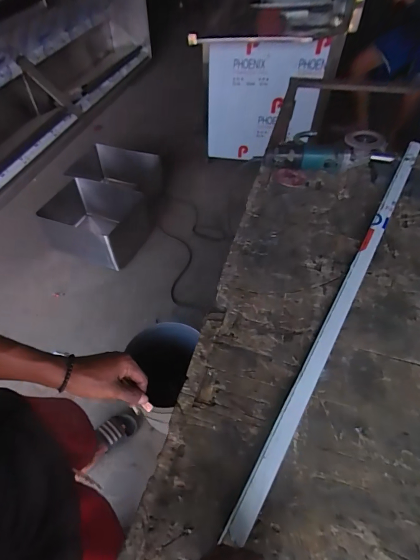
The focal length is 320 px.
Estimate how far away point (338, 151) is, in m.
0.846
